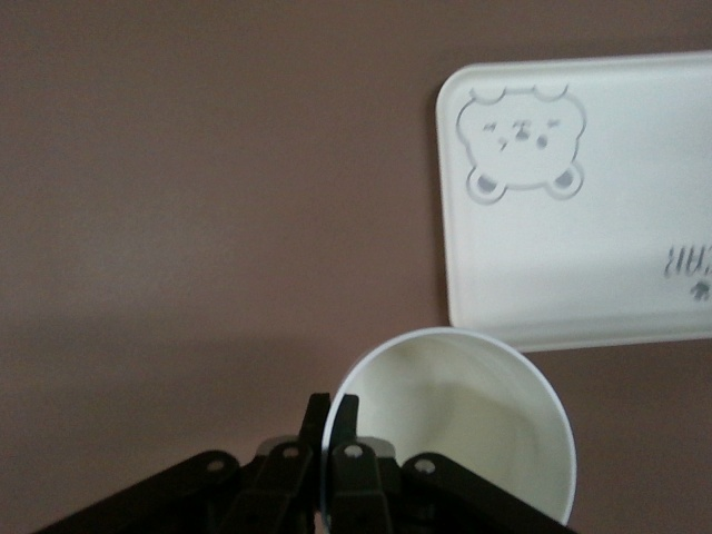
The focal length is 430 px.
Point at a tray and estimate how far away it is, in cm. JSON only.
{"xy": [576, 160], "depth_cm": 34.0}
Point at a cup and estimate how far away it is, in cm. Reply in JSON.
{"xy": [451, 392], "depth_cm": 19.3}
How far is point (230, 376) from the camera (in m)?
0.337
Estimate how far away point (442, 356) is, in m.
0.191
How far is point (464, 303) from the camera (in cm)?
33.7
